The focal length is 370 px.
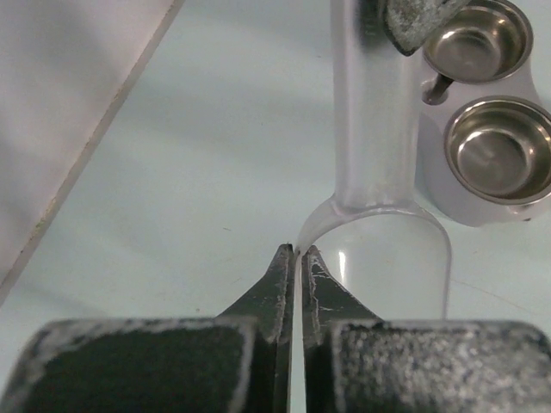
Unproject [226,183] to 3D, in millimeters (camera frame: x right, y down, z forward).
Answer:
(-63, -30, 500)

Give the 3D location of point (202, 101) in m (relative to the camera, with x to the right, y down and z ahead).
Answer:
(-0.104, -0.151, 0.545)

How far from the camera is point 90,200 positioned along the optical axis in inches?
20.98

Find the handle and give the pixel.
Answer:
(373, 112)

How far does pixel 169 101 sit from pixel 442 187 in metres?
0.398

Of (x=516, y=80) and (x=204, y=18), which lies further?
(x=204, y=18)

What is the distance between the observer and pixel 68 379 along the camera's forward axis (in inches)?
1.27

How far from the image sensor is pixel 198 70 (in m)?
0.563

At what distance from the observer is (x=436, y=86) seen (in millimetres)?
430

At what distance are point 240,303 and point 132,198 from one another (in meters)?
0.472

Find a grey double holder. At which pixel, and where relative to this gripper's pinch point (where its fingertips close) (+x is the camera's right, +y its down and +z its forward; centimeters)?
[471, 202], offset (20.9, -2.2, 24.6)

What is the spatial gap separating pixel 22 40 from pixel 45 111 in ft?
0.284

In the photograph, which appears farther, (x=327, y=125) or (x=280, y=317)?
(x=327, y=125)

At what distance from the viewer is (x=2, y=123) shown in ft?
1.499

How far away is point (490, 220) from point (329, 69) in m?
0.295

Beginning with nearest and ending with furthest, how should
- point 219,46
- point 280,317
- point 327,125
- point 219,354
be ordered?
point 219,354 < point 280,317 < point 327,125 < point 219,46

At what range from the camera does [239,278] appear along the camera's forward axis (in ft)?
1.510

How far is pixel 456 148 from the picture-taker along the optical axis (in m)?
0.430

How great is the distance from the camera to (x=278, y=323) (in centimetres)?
7.2
